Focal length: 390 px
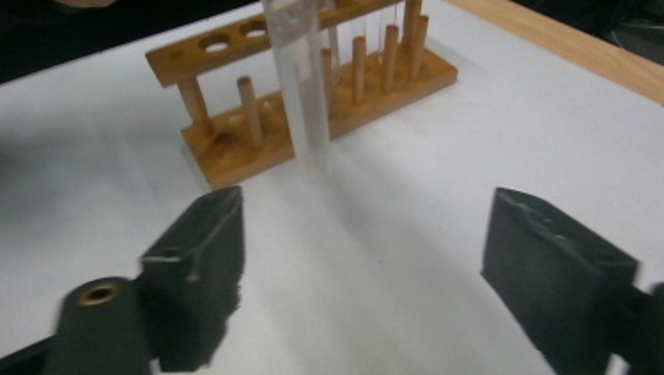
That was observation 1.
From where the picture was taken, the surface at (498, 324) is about 21.4 centimeters away.
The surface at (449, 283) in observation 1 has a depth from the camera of 23.1 centimeters.
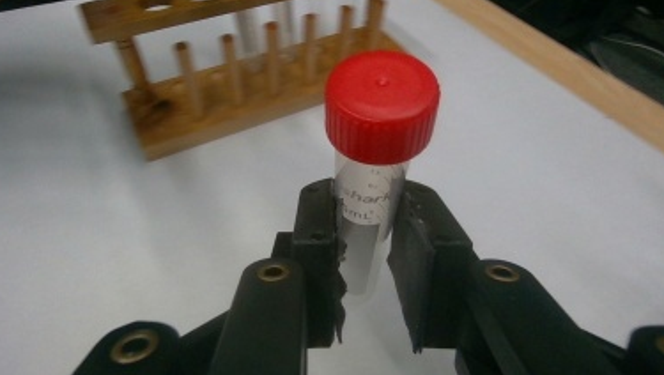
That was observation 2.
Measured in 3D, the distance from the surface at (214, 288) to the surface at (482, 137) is 23.1 centimeters.
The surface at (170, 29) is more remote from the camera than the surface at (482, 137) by 6.7 centimeters.
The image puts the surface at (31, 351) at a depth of 19.2 centimeters.
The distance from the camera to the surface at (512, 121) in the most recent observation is 32.4 centimeters.
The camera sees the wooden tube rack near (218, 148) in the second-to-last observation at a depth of 29.5 centimeters.
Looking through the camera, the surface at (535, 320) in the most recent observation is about 5.8 centimeters away.
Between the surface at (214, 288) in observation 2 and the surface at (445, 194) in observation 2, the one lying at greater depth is the surface at (445, 194) in observation 2.
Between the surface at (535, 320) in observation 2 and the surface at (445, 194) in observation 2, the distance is 21.9 centimeters.
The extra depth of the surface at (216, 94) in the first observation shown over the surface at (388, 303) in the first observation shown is 13.8 centimeters.
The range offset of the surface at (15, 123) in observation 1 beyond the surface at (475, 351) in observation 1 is 14.5 centimeters.
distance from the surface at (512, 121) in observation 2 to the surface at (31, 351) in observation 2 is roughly 36.0 centimeters
